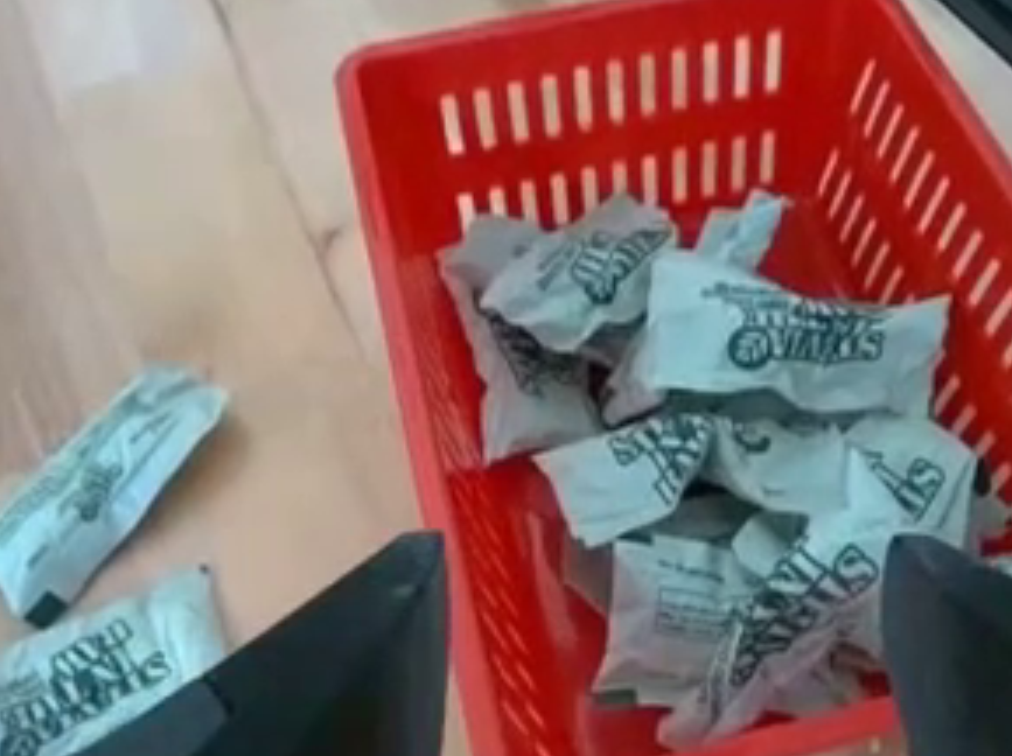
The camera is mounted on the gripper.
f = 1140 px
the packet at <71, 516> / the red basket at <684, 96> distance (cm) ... 15
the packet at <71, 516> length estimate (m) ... 0.06
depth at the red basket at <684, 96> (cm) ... 24
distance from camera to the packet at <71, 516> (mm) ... 220
